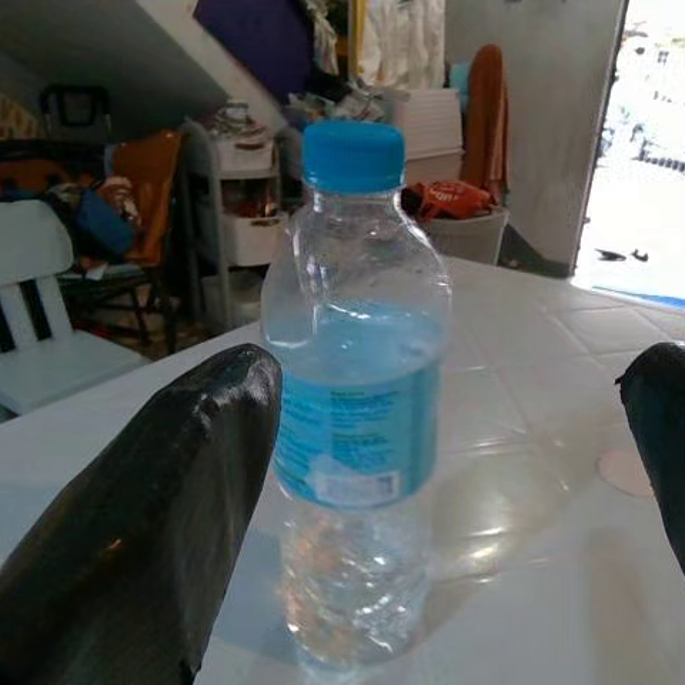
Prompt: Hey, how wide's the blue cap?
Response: 30 mm

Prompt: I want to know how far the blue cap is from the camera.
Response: 168 mm

